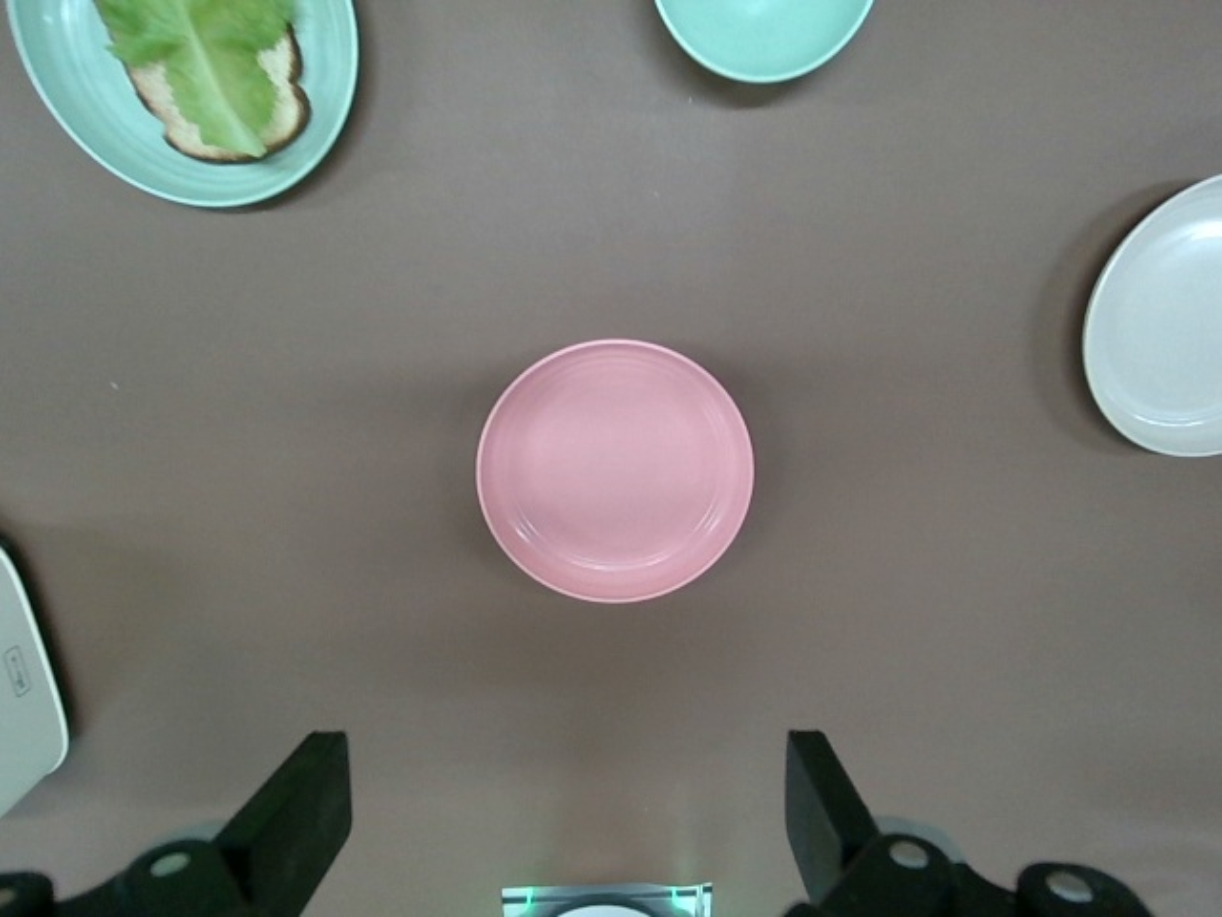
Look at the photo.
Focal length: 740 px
how wide would u say the pink plate @ (x=617, y=470) is
Answer in millimetres. Answer in a sentence. Answer: I'd estimate 198 mm.
Could you estimate how far the white appliance @ (x=21, y=686) is from the camera (millimetres)? Tell me briefly. Answer: 549 mm from the camera.
